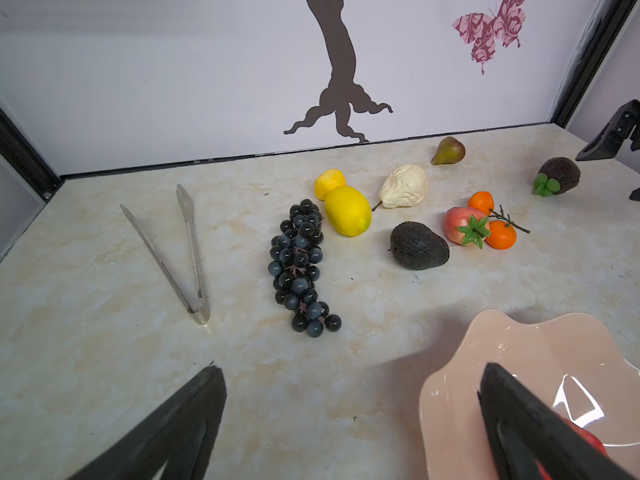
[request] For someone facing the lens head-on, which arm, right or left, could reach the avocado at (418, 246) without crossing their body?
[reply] left
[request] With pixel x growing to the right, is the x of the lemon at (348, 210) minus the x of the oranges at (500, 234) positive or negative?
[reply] negative
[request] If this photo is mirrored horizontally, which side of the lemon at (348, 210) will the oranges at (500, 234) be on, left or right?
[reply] left
